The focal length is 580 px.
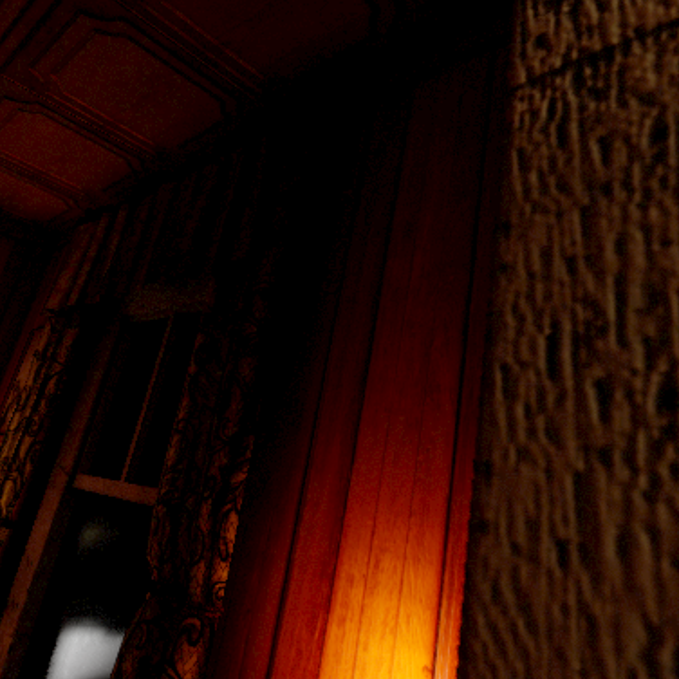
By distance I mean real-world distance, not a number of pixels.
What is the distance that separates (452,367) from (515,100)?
34.1 inches

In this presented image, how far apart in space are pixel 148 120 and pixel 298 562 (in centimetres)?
195

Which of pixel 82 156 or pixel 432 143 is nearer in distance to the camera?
pixel 432 143

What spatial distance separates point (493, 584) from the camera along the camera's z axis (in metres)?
0.40

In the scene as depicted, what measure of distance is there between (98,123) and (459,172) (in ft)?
6.13

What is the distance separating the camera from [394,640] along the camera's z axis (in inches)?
48.6

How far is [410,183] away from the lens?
1.62 meters

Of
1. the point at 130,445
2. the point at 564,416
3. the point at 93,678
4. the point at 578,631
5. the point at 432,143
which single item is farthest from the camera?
the point at 130,445

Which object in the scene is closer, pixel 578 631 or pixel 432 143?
pixel 578 631

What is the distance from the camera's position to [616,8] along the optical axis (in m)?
0.46

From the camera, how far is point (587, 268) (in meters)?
0.41

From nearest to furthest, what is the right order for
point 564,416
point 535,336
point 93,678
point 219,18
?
point 564,416 < point 535,336 < point 219,18 < point 93,678

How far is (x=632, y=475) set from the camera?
0.35 m

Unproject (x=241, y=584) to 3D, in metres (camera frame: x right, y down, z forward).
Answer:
(-0.25, 0.63, 1.62)

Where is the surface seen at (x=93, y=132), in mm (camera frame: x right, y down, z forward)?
(-1138, -977, 2685)

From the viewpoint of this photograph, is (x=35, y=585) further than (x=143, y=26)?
Yes

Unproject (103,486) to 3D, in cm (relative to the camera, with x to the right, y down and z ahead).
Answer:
(-89, 54, 236)

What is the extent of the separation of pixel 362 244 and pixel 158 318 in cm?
126

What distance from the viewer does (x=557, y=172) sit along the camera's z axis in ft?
1.50

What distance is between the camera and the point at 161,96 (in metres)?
2.31

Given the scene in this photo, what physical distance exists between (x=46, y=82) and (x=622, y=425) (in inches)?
106

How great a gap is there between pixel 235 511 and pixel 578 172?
1.28 metres

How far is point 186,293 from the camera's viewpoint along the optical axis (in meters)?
2.35
